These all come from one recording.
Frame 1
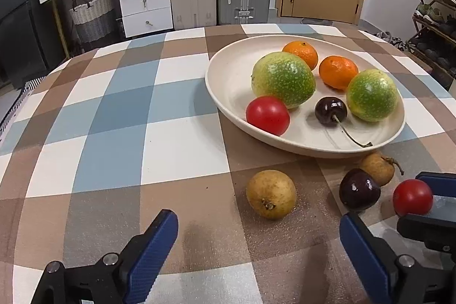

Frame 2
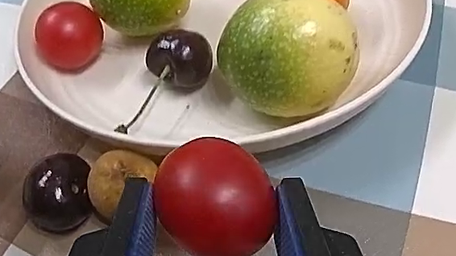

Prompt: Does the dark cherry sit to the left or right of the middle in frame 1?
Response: right

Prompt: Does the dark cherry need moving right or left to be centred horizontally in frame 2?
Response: right

